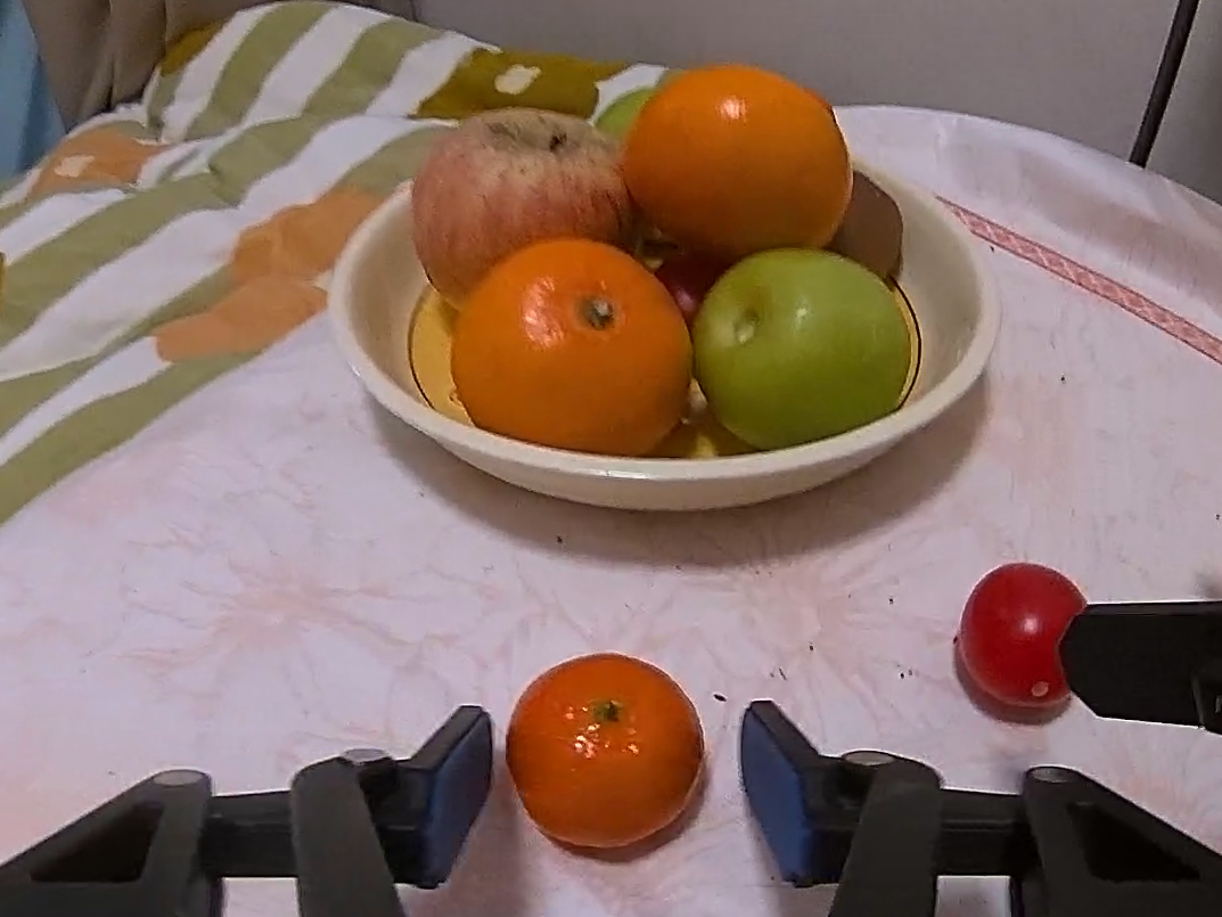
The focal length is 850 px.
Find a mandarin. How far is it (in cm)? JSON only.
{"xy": [566, 345], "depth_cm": 18.5}
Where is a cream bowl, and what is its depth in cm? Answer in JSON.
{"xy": [377, 284], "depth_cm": 24.8}
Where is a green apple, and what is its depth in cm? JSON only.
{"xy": [801, 340], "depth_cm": 18.9}
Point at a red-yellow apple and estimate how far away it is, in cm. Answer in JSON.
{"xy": [522, 175], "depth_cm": 20.9}
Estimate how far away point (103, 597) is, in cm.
20.3
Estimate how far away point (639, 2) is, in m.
0.989
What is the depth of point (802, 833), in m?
0.101
